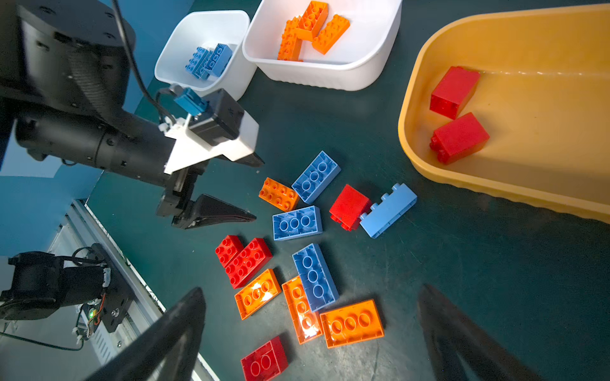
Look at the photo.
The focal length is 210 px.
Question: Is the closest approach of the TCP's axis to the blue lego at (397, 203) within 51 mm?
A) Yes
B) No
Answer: B)

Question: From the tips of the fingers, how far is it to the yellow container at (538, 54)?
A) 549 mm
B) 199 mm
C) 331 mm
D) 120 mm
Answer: C)

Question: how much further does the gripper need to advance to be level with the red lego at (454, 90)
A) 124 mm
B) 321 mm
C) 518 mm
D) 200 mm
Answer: D)

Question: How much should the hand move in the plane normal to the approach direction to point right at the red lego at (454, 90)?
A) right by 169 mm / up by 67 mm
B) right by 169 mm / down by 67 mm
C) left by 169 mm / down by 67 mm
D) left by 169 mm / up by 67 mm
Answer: A)

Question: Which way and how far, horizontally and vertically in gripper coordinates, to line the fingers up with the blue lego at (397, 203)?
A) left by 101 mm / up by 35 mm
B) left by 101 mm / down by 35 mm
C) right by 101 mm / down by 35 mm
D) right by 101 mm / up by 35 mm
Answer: C)

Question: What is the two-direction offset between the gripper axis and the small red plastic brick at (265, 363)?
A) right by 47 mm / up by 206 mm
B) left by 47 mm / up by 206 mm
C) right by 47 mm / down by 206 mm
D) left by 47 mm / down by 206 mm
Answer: D)

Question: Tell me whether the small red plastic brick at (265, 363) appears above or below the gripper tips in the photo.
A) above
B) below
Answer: B)

